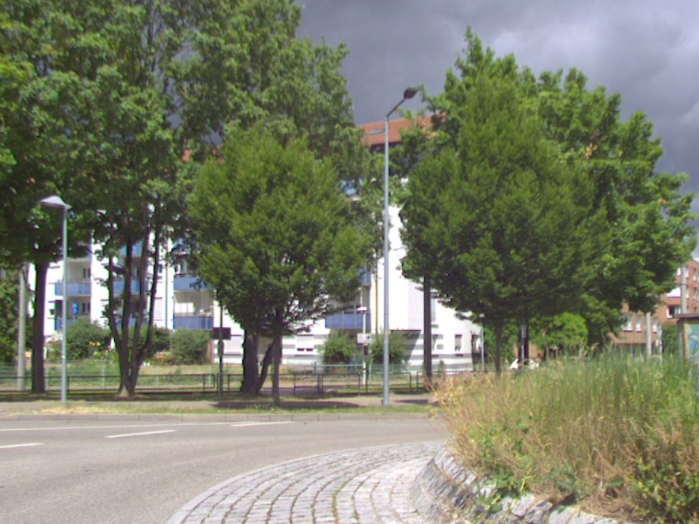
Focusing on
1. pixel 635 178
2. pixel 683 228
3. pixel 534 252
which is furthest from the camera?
pixel 635 178

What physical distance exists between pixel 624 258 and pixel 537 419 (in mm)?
22907

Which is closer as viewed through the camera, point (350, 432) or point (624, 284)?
point (350, 432)

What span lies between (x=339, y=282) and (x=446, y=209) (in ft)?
11.8

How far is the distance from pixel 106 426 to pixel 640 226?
18.9m

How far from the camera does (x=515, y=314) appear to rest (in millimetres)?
20615

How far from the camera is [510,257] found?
2028cm

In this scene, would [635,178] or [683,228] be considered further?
[635,178]

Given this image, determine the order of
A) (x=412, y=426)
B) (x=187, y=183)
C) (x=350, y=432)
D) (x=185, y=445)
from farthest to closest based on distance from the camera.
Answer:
(x=187, y=183) → (x=412, y=426) → (x=350, y=432) → (x=185, y=445)

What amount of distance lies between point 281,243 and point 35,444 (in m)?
7.30

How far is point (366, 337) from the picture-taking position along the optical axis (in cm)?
4201

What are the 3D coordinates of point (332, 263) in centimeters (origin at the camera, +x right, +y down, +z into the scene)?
(-43, 5, 2060)

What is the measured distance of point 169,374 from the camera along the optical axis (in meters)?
46.3

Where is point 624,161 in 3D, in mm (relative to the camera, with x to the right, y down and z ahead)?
(12075, -4249, 34659)

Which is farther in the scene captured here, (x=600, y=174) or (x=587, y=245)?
(x=600, y=174)

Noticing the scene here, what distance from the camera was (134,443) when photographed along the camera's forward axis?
13.5m

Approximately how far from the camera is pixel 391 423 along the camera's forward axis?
18.4m

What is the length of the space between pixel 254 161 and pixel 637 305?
16.9 metres

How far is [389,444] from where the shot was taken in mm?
12615

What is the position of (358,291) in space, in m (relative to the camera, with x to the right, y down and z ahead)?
(0.26, 0.74, 19.90)

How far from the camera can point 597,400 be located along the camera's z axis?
492 cm

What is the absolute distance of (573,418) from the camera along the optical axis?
16.5 feet

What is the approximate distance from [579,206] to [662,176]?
42.5 feet
